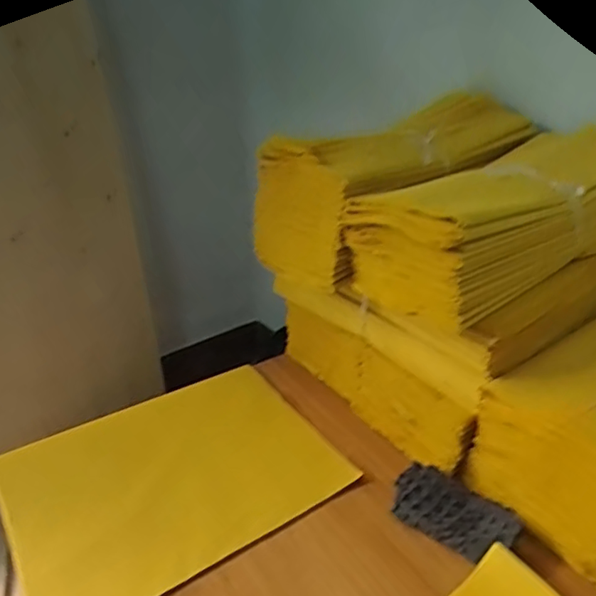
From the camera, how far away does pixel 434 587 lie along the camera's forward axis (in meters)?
0.44

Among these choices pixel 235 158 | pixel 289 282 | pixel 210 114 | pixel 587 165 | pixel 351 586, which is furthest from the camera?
pixel 235 158

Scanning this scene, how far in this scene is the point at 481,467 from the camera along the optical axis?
513 mm

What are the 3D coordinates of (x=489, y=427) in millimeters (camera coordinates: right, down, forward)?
(169, 113, 492)

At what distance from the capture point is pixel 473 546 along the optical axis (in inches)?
18.15

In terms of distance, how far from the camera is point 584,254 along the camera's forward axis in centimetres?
53.0

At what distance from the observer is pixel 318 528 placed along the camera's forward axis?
494mm

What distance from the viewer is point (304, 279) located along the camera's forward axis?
24.93 inches

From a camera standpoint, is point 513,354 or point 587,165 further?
point 587,165

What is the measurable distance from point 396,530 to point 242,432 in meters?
0.19

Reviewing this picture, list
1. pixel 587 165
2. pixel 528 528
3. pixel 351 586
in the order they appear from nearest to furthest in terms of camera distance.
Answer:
1. pixel 351 586
2. pixel 528 528
3. pixel 587 165

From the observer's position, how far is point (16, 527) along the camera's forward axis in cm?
49.9

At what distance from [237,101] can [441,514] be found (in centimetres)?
93.4

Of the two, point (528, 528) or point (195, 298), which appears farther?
point (195, 298)

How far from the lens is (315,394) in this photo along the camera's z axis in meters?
0.69

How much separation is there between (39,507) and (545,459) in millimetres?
444

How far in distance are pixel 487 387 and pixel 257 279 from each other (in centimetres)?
90.7

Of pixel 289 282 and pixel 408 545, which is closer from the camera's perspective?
pixel 408 545

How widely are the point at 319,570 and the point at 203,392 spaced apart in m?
0.26

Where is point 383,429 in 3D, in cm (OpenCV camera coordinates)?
(9.2, 14.1, 59.9)

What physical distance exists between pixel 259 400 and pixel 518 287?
0.31 metres

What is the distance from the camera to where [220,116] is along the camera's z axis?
3.688 feet

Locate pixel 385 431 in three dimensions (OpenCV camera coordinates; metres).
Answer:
(0.094, 0.142, 0.596)
